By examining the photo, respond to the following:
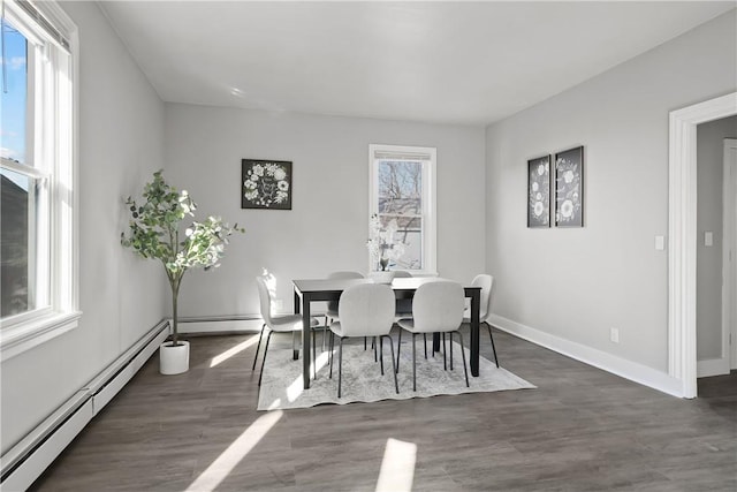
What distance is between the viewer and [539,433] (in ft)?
8.66

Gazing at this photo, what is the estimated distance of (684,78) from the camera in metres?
3.33

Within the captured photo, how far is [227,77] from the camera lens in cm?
434

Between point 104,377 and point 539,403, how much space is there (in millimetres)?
3135

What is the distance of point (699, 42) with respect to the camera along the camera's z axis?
10.5 feet

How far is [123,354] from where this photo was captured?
3500mm

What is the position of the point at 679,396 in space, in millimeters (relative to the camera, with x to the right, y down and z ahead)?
(2428, 1176, 3293)

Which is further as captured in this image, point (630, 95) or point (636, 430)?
point (630, 95)

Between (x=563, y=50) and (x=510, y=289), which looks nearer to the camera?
(x=563, y=50)

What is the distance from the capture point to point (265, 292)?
3.67 meters

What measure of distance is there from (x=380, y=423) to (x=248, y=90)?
3.75 m

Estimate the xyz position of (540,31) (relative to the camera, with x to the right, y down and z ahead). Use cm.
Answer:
(136, -169, 333)

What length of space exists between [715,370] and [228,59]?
206 inches

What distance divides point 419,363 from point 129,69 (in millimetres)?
3796

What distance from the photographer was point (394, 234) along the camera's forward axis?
5957 mm

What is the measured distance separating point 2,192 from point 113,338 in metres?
1.60

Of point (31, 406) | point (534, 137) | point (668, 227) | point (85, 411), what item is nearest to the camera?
point (31, 406)

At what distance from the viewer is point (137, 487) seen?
205 centimetres

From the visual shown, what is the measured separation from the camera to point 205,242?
381 centimetres

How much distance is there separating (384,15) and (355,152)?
2.72m

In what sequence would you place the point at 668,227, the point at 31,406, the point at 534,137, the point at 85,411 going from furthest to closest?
the point at 534,137 → the point at 668,227 → the point at 85,411 → the point at 31,406

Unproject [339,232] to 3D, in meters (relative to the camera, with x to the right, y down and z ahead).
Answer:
(-0.40, -0.19, 5.71)
